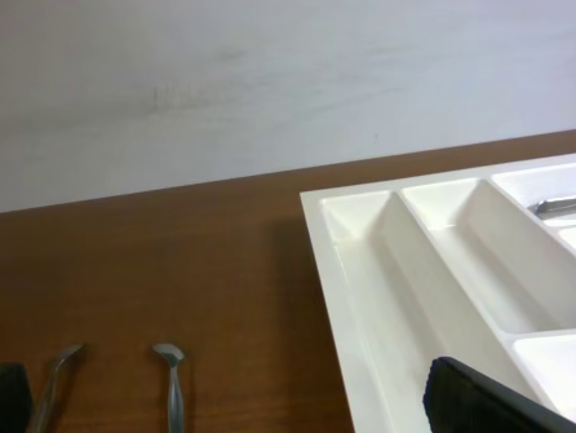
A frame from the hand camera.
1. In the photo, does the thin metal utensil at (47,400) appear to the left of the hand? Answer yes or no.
yes
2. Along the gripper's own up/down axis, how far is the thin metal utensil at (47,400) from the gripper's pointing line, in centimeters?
down by 17.8
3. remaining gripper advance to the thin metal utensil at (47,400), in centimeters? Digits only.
15.6
